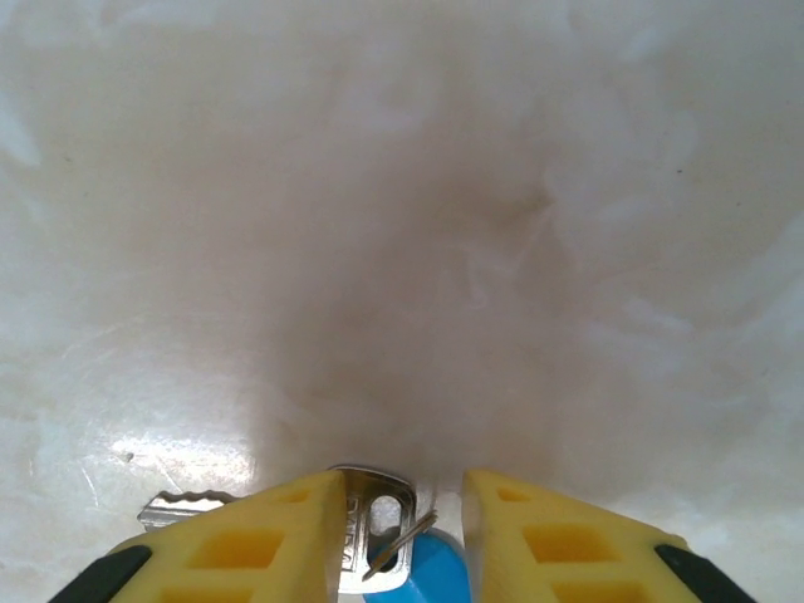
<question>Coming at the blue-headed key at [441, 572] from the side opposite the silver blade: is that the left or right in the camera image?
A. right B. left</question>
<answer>A. right</answer>
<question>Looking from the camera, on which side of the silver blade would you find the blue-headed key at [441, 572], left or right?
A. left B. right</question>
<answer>B. right</answer>
